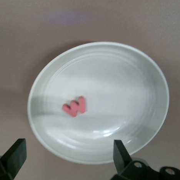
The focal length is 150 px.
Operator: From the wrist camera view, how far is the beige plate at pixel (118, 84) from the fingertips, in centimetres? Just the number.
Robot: 10.8
